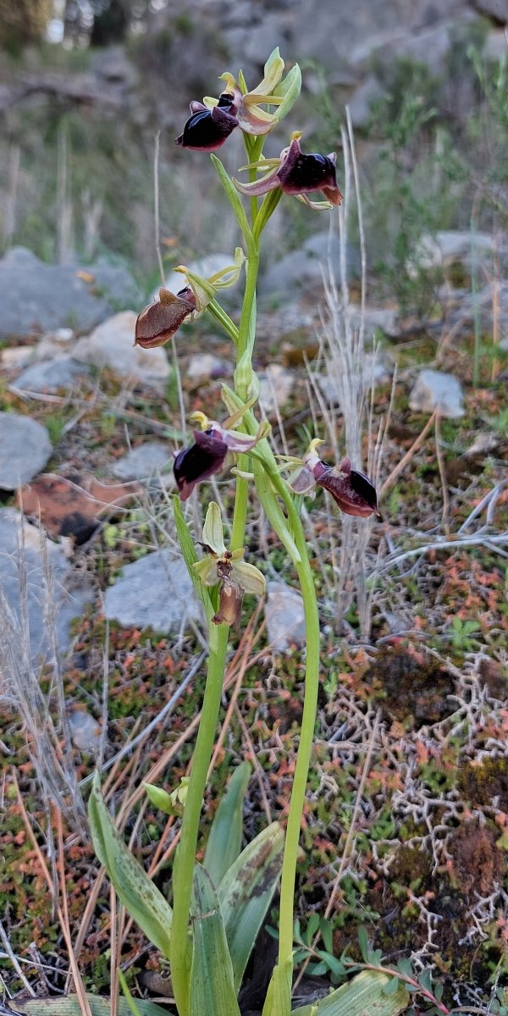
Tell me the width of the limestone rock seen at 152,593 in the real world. Around 57 mm, I'd say.
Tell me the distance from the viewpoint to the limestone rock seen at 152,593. Around 548 mm.
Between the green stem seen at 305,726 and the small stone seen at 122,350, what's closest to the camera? That would be the green stem.
